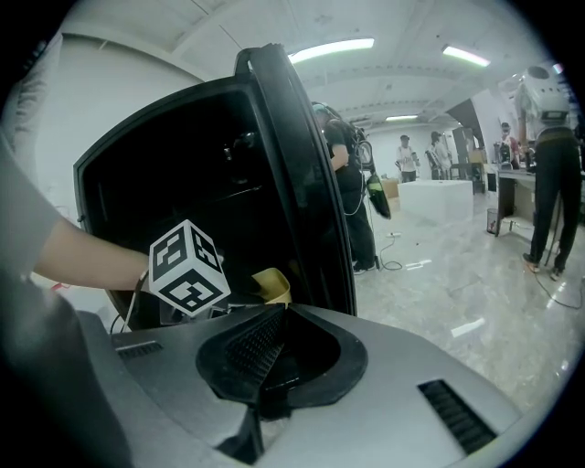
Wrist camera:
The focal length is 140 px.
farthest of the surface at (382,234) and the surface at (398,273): surface at (382,234)
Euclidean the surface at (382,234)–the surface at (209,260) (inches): 87
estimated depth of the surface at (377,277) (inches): 44
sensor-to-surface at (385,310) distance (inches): 31
